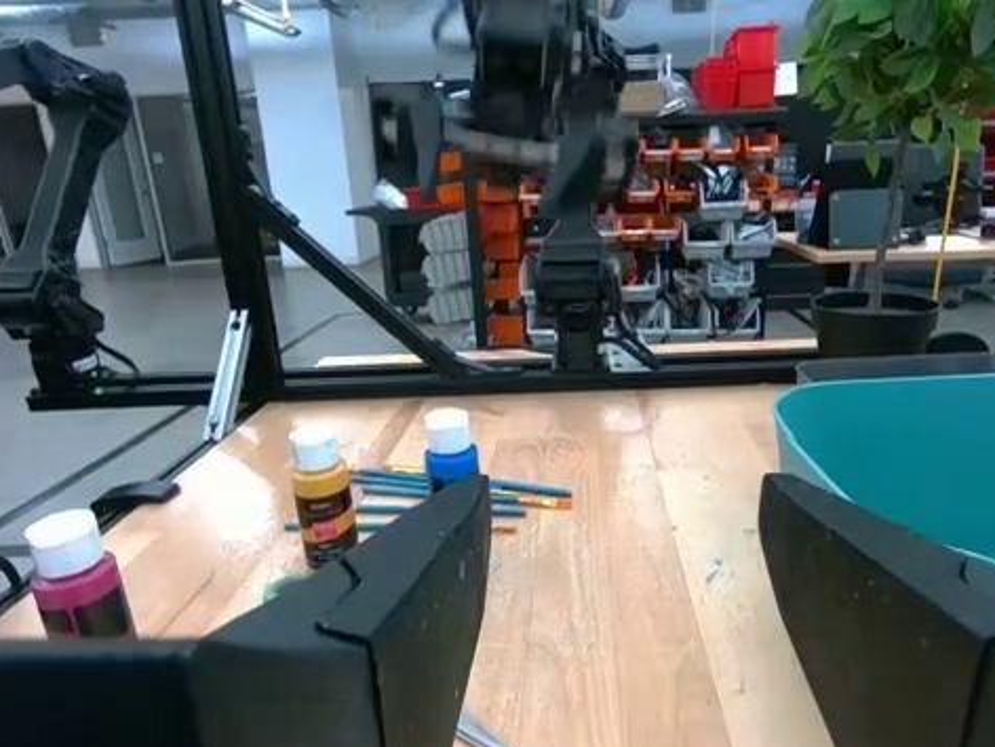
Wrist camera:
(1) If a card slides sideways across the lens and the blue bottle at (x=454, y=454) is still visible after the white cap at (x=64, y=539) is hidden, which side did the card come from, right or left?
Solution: left
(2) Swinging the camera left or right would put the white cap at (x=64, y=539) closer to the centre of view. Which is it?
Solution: left
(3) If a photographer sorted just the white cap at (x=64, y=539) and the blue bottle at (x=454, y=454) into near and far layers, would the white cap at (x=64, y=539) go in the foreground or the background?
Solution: the foreground
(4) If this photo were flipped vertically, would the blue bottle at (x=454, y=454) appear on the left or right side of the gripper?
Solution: left
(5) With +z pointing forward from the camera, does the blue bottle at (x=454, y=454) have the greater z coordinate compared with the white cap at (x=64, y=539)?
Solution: yes
